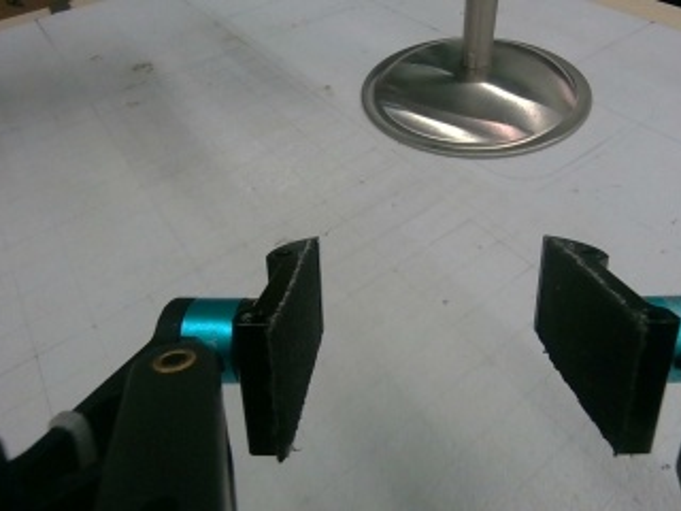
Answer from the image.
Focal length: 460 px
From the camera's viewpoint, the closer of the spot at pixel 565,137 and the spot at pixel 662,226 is the spot at pixel 662,226.
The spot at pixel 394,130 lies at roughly 0.277 meters from the camera.
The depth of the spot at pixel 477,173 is 0.247 meters.
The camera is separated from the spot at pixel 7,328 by 0.217 meters.
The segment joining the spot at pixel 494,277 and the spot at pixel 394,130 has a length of 0.121 meters.
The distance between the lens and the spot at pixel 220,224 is 0.245 meters.
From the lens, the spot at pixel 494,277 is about 0.199 meters away.
